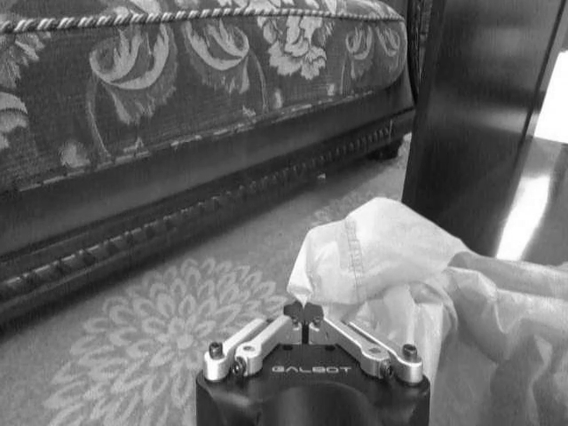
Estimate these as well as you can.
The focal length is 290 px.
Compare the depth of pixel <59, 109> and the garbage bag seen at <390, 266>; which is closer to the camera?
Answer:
The garbage bag seen at <390, 266>
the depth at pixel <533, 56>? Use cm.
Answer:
99.0cm
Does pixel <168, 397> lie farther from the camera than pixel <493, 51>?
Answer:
No
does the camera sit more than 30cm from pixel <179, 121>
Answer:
Yes
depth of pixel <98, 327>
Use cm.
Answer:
59.2cm
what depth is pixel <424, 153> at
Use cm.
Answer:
60.8cm
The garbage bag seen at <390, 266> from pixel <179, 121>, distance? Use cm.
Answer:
44.6cm
